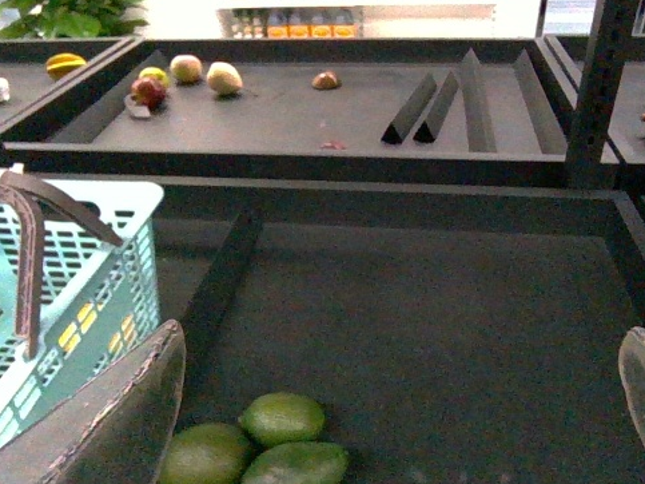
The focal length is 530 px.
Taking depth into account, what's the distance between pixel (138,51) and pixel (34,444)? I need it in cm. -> 170.5cm
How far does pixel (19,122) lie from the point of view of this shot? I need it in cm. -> 114.0cm
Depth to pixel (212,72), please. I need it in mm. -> 1389mm
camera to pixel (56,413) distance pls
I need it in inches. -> 2.9in
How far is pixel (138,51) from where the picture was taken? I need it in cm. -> 158.8cm
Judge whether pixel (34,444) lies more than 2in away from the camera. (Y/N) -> Y
